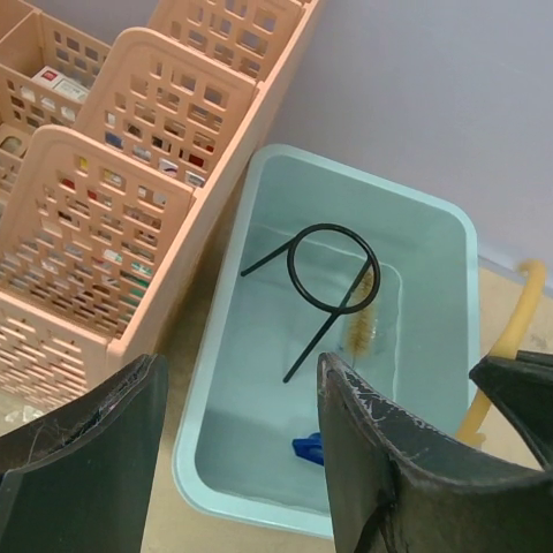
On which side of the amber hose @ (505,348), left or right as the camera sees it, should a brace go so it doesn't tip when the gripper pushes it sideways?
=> right
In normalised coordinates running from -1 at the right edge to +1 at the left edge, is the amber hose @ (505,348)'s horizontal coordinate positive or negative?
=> negative
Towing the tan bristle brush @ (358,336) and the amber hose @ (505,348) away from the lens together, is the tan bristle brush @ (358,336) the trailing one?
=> no
